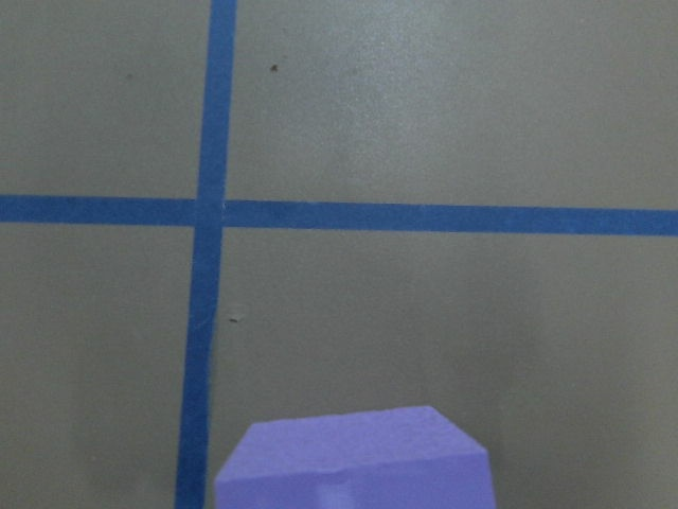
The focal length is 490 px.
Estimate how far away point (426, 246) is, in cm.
18.1
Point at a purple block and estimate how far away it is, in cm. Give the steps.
Location: (404, 458)
Endpoints: (229, 458), (487, 458)
Span in pixels = 487 - 229 = 258 px
Physical span ≈ 5.9 cm
Distance from the camera = focal length * physical span / span in pixels = 490 * 5.9 / 258 = 11.2 cm
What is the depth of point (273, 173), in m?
0.183
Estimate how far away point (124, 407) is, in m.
0.169
